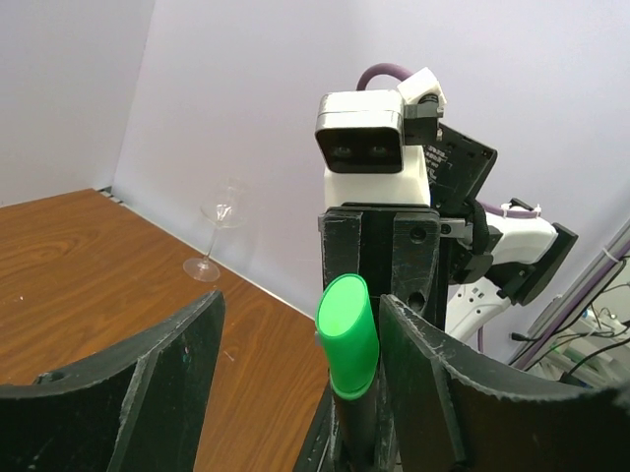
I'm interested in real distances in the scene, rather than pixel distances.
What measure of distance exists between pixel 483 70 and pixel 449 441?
0.735 meters

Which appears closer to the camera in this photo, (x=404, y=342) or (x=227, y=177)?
(x=404, y=342)

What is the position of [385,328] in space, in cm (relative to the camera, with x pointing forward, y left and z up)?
(13.4, -2.2, -3.1)

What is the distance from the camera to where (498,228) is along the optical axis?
39.0 centimetres

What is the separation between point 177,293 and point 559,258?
638 mm

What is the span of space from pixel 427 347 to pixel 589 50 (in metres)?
0.745

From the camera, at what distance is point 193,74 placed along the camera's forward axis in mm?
835

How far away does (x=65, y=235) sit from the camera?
2.424 ft

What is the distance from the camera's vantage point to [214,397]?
580 millimetres

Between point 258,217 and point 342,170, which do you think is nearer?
point 342,170

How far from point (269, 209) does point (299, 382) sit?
0.387m

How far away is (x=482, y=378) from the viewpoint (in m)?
0.074

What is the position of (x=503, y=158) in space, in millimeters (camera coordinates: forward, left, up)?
(704, -336, 148)

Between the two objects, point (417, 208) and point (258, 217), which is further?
point (258, 217)

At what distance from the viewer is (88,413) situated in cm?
6.2

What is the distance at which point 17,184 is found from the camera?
0.739 m

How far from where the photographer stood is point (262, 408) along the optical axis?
60.2 centimetres

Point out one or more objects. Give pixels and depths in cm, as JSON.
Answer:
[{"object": "green cap", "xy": [346, 329], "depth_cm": 11.6}]
